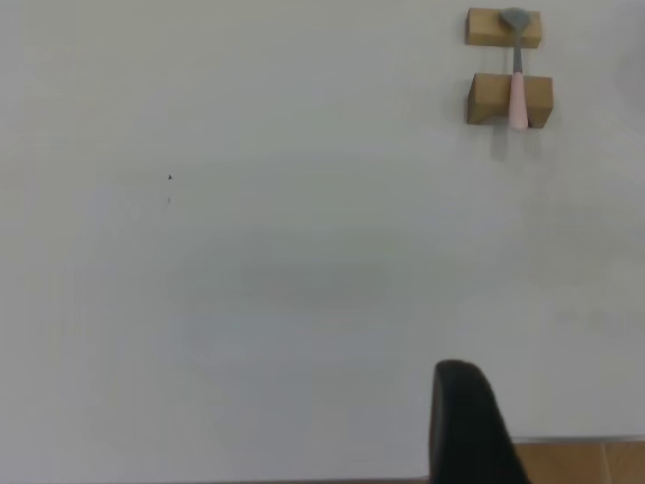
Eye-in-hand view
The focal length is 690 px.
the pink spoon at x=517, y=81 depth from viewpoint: 545 mm
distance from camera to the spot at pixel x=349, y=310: 509 mm
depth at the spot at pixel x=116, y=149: 572 mm
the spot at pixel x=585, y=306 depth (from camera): 509 mm
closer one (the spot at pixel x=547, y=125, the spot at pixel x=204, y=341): the spot at pixel x=204, y=341
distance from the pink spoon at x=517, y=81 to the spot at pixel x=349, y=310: 223 mm
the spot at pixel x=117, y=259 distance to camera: 528 mm
